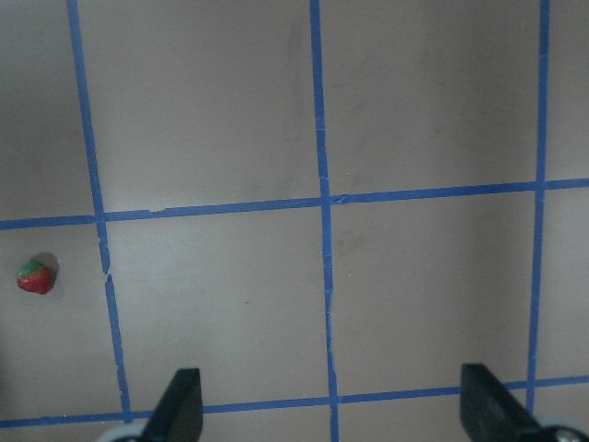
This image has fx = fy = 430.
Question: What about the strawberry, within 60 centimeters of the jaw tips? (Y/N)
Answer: Y.

